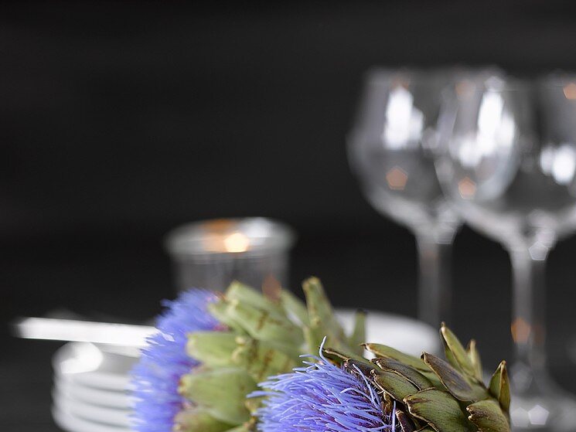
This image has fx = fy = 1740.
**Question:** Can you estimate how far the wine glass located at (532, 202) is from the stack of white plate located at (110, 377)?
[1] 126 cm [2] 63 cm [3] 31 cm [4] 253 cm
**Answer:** 3

